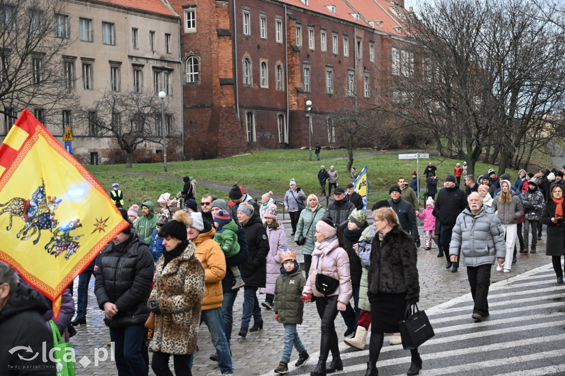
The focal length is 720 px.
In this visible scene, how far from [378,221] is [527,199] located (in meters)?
12.0

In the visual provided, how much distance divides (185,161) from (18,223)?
52.0 m

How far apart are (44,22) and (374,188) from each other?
22333 millimetres

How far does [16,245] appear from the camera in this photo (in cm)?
620

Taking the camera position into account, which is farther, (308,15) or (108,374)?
(308,15)

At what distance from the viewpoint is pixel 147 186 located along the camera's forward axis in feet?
117

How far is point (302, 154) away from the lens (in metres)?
61.9

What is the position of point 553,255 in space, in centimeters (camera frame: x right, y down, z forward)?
(499, 124, 1327)

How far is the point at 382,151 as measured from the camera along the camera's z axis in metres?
68.2

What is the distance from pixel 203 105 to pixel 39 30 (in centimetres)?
2088

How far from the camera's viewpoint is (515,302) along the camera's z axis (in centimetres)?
1166

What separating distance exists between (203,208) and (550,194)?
7.32 meters

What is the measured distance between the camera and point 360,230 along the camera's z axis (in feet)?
34.2

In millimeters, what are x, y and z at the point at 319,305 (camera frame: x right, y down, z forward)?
(426, 1366, 8359)

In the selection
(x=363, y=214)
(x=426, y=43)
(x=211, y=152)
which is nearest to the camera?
(x=363, y=214)

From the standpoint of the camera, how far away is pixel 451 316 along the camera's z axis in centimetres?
1075

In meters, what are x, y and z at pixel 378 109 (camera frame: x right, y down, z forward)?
(4.72, -3.88, 35.53)

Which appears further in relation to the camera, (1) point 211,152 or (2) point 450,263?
(1) point 211,152

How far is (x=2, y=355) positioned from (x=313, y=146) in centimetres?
6458

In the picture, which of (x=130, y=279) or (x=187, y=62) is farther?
(x=187, y=62)

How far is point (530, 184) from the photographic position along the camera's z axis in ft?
59.5

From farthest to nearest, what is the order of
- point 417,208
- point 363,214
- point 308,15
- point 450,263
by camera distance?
1. point 308,15
2. point 417,208
3. point 450,263
4. point 363,214

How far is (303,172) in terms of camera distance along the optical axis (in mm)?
45625
